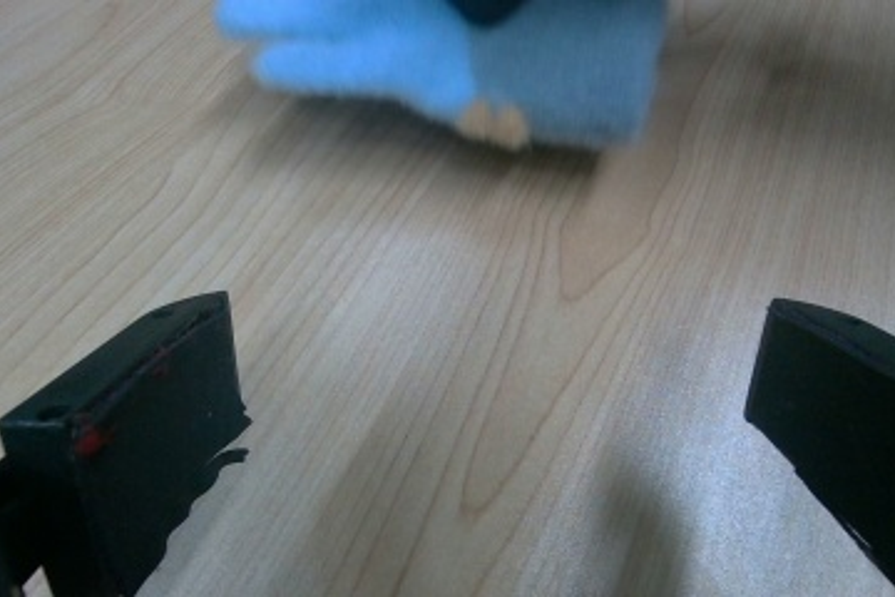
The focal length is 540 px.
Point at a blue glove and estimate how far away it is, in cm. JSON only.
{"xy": [543, 78], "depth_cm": 14.2}
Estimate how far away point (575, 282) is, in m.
0.143
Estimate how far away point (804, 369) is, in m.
0.077
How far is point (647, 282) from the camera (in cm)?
14.2
